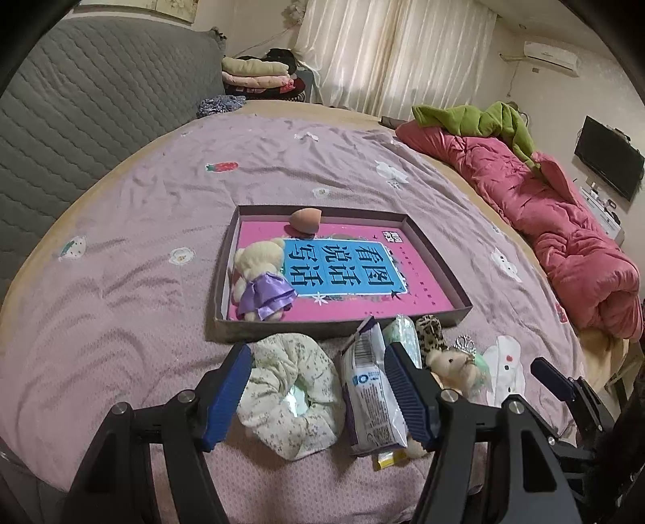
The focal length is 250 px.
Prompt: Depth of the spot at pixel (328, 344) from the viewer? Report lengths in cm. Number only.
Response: 24.8

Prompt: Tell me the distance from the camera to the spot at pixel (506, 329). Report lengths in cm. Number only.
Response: 30.5

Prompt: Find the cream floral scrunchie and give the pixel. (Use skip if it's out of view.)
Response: (288, 396)

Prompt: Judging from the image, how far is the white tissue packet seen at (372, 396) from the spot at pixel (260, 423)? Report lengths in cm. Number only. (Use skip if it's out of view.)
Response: 8.2

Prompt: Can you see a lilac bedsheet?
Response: yes

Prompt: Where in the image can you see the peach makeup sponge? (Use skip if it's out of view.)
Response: (304, 222)

